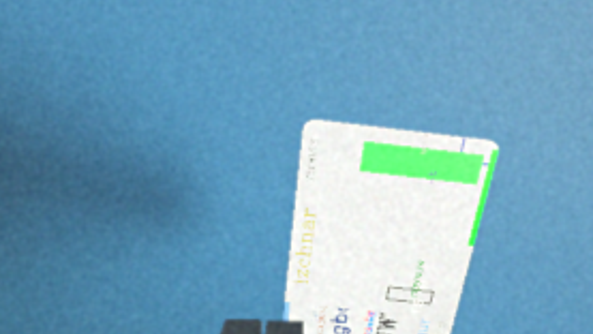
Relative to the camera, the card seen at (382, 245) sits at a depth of 17 cm.
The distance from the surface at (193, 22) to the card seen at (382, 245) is 8 cm.
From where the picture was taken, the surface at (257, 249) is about 17 cm away.
